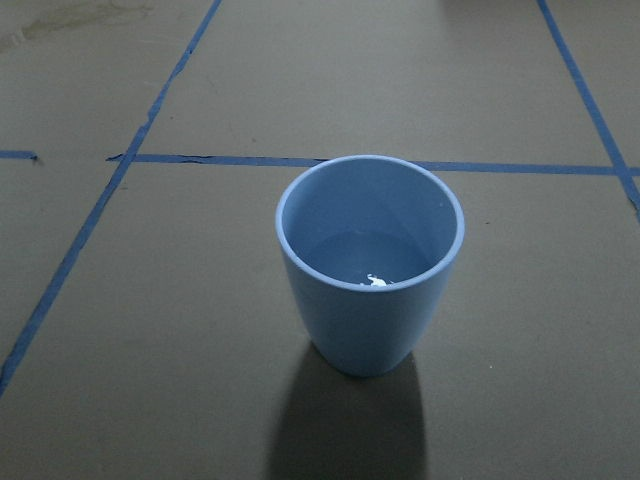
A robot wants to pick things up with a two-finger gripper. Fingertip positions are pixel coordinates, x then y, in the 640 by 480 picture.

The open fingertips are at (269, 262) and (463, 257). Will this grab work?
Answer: Yes

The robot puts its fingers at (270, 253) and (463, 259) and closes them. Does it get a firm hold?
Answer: Yes

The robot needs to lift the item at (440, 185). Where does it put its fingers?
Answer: [[270, 251], [464, 262]]

